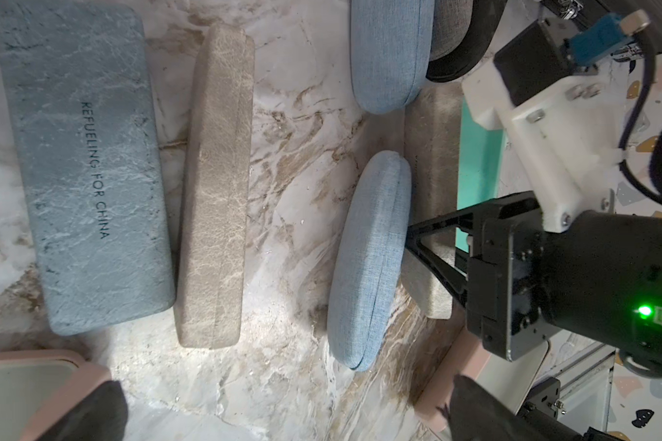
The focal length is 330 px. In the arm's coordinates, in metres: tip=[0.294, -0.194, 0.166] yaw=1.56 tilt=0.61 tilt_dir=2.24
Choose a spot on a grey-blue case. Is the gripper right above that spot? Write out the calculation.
Grey-blue case: at (82, 169)
Spot straight below the gripper: (208, 296)
Offset right in the picture ≈ -0.054 m
Offset up in the picture ≈ 0.062 m
Picture right, in the arm's axes = (cos(yaw), sin(yaw)) = (cos(1.56), sin(1.56)) = (0.011, 1.000)
Picture up, in the arm's axes = (-sin(yaw), cos(yaw)) = (-1.000, 0.011)
Move = offset right · picture right + offset up · picture up = -0.054 · (0.011, 1.000) + 0.062 · (-1.000, 0.011) = (-0.063, -0.053) m
New position = tip + move = (0.294, -0.194) + (-0.063, -0.053) = (0.231, -0.247) m
Length of the move = √((-0.063)² + (-0.053)²) = 0.082 m
Lined up (within 0.02 m)? 0.082 ≥ 0.02, so no
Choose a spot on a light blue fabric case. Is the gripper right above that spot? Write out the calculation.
Light blue fabric case: at (370, 260)
Spot straight below the gripper: (208, 296)
Offset right in the picture ≈ 0.116 m
Offset up in the picture ≈ 0.002 m
Picture right, in the arm's axes = (cos(yaw), sin(yaw)) = (cos(1.56), sin(1.56)) = (0.011, 1.000)
Picture up, in the arm's axes = (-sin(yaw), cos(yaw)) = (-1.000, 0.011)
Move = offset right · picture right + offset up · picture up = 0.116 · (0.011, 1.000) + 0.002 · (-1.000, 0.011) = (-0.001, 0.116) m
New position = tip + move = (0.294, -0.194) + (-0.001, 0.116) = (0.293, -0.078) m
Length of the move = √((-0.001)² + 0.116²) = 0.116 m
Lined up (within 0.02 m)? 0.116 ≥ 0.02, so no
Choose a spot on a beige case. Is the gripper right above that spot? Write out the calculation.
Beige case: at (214, 189)
Spot straight below the gripper: (208, 296)
Offset right in the picture ≈ 0.005 m
Offset up in the picture ≈ 0.052 m
Picture right, in the arm's axes = (cos(yaw), sin(yaw)) = (cos(1.56), sin(1.56)) = (0.011, 1.000)
Picture up, in the arm's axes = (-sin(yaw), cos(yaw)) = (-1.000, 0.011)
Move = offset right · picture right + offset up · picture up = 0.005 · (0.011, 1.000) + 0.052 · (-1.000, 0.011) = (-0.052, 0.006) m
New position = tip + move = (0.294, -0.194) + (-0.052, 0.006) = (0.242, -0.188) m
Length of the move = √((-0.052)² + 0.006²) = 0.052 m
Lined up (within 0.02 m)? 0.052 ≥ 0.02, so no
